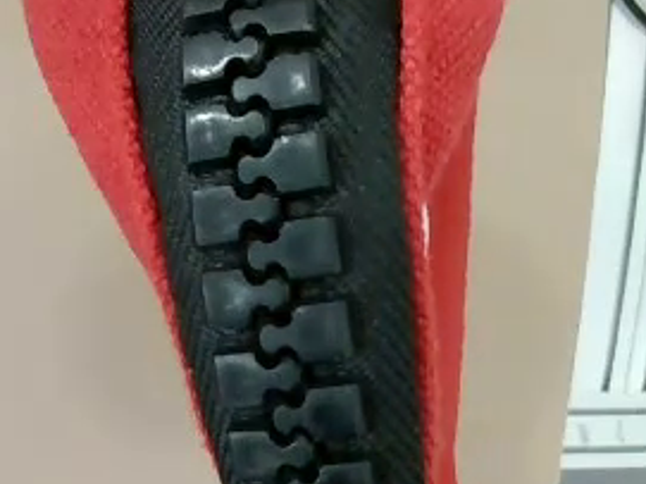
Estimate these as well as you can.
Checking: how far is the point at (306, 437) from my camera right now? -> 0.076 m
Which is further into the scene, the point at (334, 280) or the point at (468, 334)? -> The point at (468, 334)
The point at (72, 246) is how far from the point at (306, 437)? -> 0.324 m
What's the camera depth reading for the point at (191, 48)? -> 0.075 m
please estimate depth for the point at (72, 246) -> 0.380 m
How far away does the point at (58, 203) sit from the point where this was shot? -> 0.375 m
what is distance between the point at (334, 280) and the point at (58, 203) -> 0.325 m
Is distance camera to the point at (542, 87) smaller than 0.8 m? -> Yes
